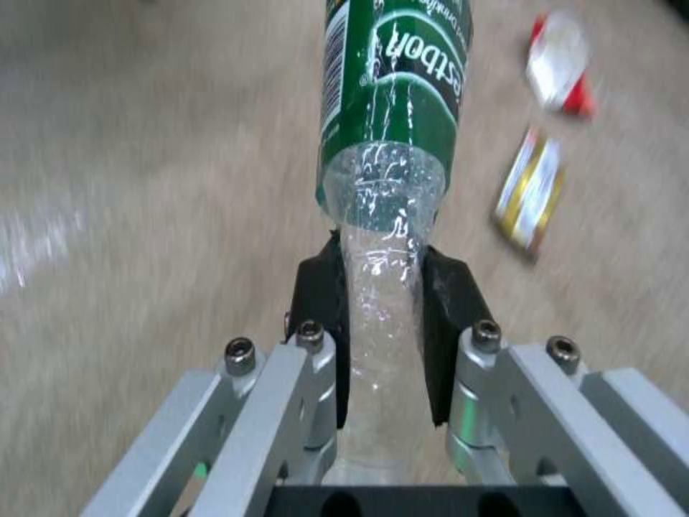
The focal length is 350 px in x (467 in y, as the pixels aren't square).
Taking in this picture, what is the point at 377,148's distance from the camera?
0.121 meters

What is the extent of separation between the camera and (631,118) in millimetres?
704

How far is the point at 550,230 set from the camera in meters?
0.517

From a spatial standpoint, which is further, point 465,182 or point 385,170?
point 465,182

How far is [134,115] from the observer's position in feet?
1.316

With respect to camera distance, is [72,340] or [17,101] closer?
[72,340]

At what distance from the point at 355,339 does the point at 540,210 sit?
1.607 feet

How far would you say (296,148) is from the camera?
1.464 feet

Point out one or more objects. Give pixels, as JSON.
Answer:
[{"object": "clear bottle", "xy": [391, 108]}]

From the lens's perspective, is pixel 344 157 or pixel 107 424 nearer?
pixel 344 157

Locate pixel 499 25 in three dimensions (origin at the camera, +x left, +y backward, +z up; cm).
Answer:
(-31.1, -70.5, 35.7)

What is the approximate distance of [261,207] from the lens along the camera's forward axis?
400 mm

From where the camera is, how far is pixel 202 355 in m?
0.324

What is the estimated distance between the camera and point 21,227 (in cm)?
32.4

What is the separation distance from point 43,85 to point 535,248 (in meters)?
0.620

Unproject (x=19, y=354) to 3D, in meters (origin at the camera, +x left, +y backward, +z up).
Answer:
(0.269, -0.287, -0.058)

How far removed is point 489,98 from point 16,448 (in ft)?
2.223

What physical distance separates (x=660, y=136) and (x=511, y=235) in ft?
1.651
